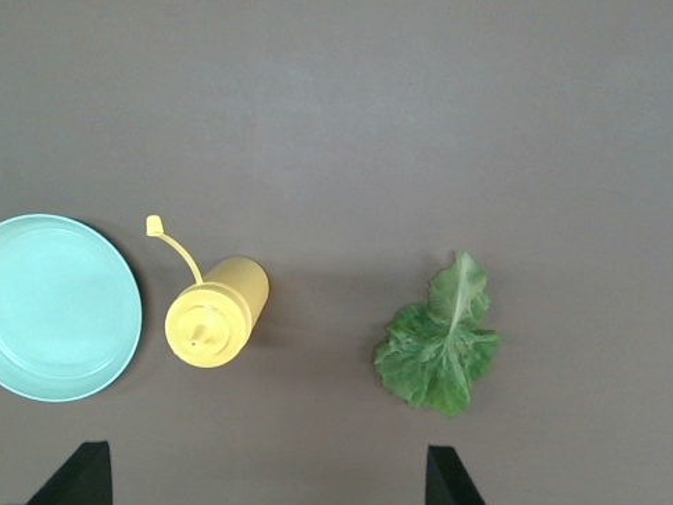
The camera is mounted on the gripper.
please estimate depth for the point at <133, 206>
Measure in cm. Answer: 55
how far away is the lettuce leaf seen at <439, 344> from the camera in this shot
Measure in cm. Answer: 55
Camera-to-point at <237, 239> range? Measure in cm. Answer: 55
